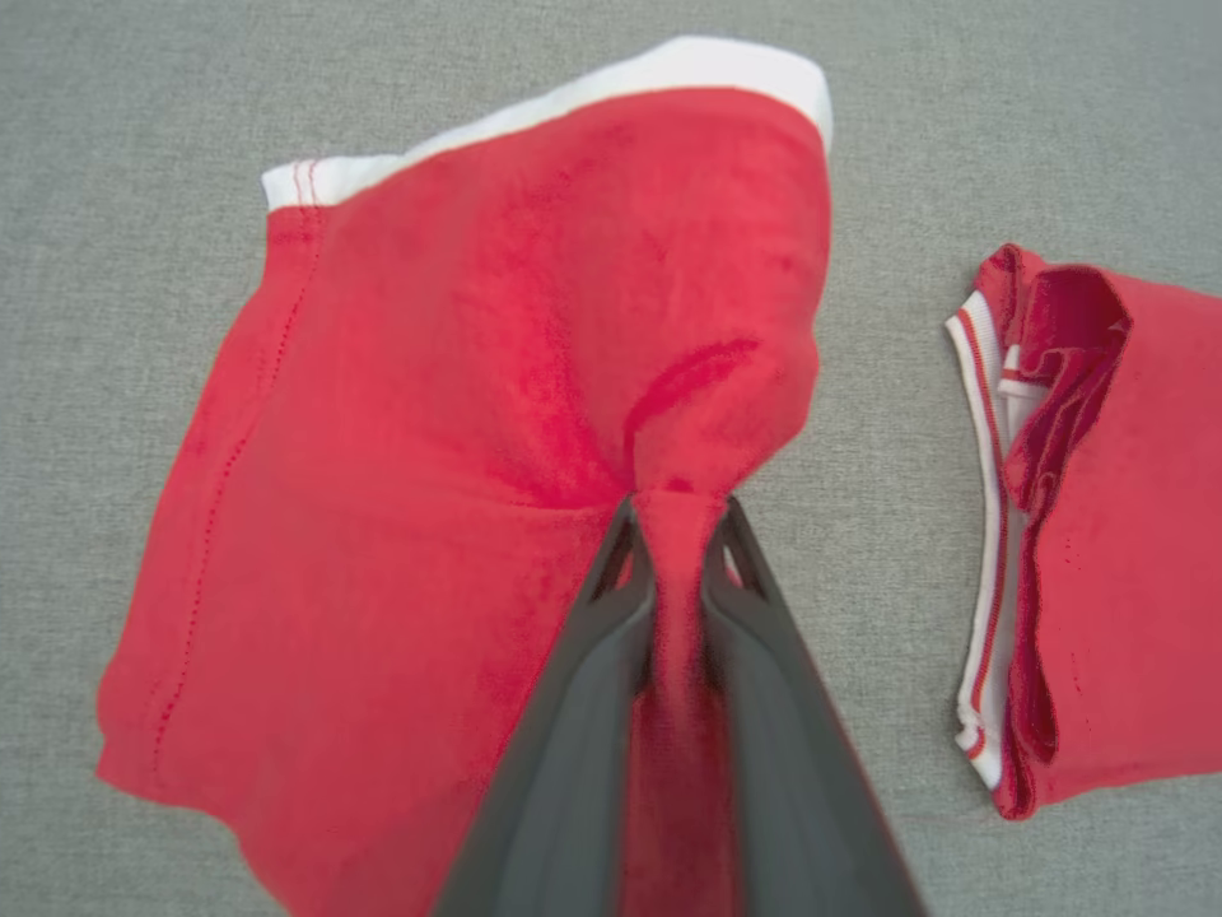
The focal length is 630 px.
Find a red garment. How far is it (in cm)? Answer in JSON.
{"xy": [1221, 581], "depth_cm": 19.1}
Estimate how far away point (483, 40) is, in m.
0.23
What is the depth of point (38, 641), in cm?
17.2
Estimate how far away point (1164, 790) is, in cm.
20.2
